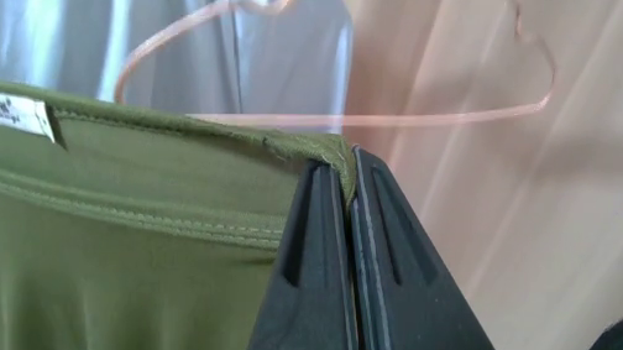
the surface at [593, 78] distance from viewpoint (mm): 403
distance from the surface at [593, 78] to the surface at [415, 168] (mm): 216
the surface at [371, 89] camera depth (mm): 513
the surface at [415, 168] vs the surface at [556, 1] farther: surface at [415, 168]
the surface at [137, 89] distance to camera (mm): 409
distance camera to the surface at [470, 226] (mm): 525
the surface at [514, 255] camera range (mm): 513
